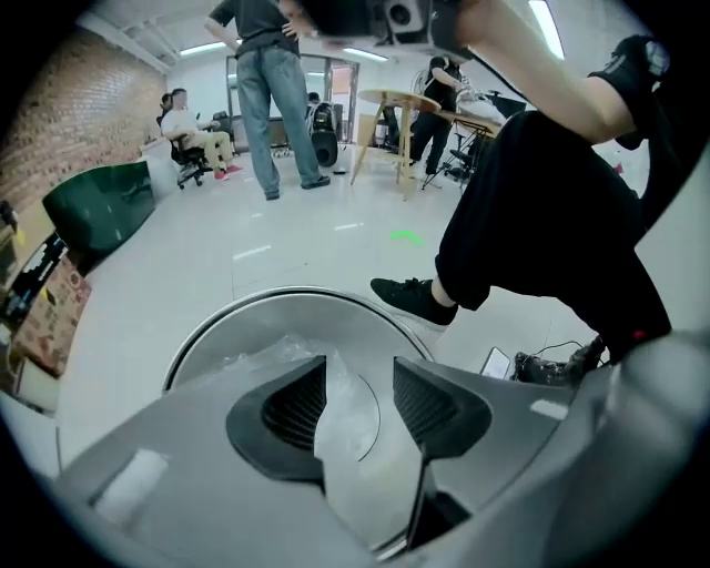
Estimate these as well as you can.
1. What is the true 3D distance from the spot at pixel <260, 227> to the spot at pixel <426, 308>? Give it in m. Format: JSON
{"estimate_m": 0.858}
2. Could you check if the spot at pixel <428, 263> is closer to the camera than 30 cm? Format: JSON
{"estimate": false}
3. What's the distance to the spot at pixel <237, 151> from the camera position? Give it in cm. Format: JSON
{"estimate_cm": 284.8}
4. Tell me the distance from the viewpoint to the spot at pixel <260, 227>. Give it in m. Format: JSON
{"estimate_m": 0.788}
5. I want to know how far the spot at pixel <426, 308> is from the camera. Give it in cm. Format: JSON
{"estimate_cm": 44.0}
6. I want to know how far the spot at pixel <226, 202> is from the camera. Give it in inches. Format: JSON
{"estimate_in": 39.9}
